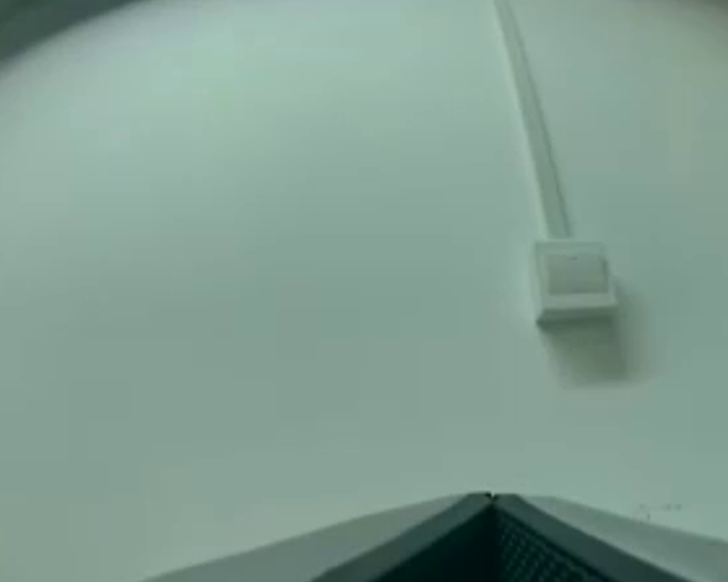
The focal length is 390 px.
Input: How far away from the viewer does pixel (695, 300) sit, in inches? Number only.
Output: 14.1
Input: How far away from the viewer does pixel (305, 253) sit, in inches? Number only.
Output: 18.8
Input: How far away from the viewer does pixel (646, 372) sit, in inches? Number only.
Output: 13.6
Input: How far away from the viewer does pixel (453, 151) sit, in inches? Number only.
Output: 19.4
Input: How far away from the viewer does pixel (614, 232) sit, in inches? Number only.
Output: 16.1
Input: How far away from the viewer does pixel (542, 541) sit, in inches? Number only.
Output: 2.9
